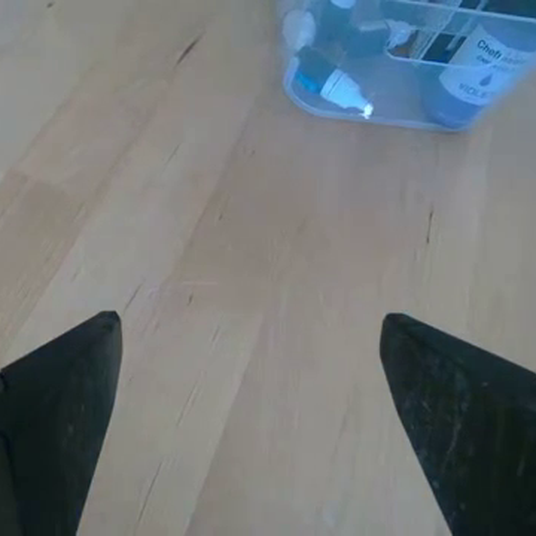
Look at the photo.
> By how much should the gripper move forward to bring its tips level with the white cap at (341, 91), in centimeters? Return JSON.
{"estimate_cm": 18.7}
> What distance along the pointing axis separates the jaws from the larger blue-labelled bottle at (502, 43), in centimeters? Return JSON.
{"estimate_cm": 15.4}
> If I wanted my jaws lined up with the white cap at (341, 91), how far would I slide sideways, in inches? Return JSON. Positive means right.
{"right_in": 2.5}
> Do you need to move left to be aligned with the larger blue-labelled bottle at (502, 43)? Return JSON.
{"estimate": false}
